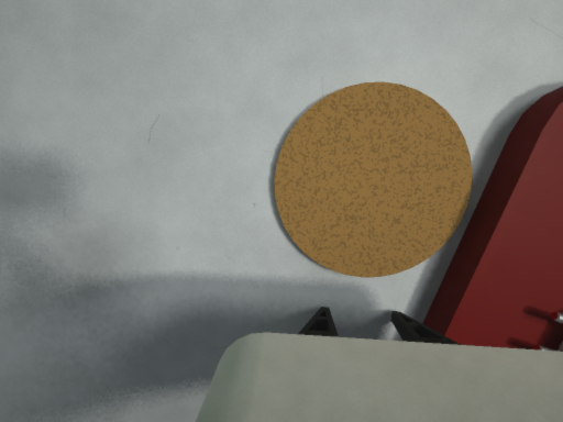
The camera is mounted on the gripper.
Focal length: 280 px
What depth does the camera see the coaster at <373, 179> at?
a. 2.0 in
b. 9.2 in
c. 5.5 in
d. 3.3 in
c
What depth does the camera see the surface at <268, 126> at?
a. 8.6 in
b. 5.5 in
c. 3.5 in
b
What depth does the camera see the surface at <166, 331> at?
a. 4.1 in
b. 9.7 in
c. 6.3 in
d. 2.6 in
c
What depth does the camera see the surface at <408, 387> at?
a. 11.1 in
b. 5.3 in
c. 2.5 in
c
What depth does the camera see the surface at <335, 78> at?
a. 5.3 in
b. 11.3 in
a
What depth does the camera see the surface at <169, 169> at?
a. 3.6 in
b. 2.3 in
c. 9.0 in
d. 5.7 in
d
